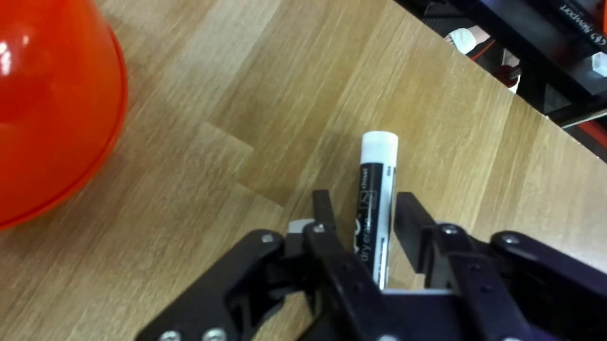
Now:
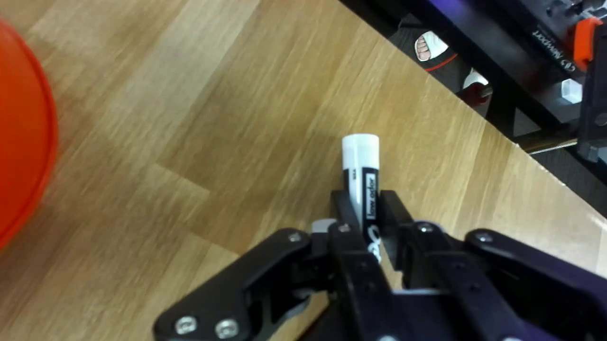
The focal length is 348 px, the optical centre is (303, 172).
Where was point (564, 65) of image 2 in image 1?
[594, 39]
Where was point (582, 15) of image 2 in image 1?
out of view
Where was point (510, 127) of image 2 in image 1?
[540, 102]
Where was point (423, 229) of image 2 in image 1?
on the gripper
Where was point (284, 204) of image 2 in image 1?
[320, 163]
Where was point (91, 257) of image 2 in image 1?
[154, 200]
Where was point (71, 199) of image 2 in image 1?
[137, 150]
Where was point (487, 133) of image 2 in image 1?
[515, 105]
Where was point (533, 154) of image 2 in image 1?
[565, 128]
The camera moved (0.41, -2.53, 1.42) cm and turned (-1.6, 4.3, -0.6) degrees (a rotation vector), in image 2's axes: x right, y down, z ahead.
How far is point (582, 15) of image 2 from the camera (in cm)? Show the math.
Same point in image 1: out of view, so can't triangulate
Depth by eye ≈ 25.7 cm
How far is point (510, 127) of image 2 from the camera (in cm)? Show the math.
Same point in image 1: (540, 102)
Lens distortion: small
Corrected for the turn = (540, 102) rotated by (1.6, -4.3, 0.6) degrees = (505, 98)
Disparity in y = 98 - 127 = -29 px
Pixels from centre = 98 - 172 = -74 px
Depth = (focal length · move down - pixels from centre · move ahead) / disparity = (348 · (-2.53) - (-74) · 1.42) / (-29) = (-880.44 - (-105.08)) / (-29) = -775.36 / (-29) = 26.7 cm
